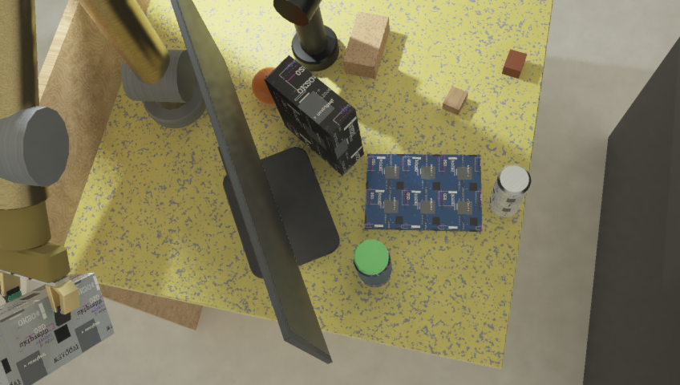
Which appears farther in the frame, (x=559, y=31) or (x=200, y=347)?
(x=559, y=31)

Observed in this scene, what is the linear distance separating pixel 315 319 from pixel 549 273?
3.729 ft

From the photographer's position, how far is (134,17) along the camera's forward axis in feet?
3.30

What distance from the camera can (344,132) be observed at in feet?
3.49

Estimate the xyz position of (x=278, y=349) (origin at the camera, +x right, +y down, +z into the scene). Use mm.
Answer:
(-185, 473, 1945)

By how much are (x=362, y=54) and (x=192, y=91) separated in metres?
0.33

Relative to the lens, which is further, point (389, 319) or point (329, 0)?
point (329, 0)

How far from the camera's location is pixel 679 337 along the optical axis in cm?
118.2

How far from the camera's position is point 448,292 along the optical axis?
1.11 m

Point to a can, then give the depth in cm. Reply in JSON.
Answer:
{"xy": [509, 190], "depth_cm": 102.1}

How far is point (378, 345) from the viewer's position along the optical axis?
191.7 centimetres

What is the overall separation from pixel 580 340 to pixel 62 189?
144.6cm

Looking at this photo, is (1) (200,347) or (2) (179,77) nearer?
(2) (179,77)

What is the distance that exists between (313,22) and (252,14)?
236 mm

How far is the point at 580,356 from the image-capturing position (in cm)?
184.6

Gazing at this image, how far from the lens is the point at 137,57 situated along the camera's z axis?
42.30 inches

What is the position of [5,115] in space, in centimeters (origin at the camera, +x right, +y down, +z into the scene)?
(-38.6, -8.9, 74.4)

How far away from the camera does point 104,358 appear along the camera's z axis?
2.00 m
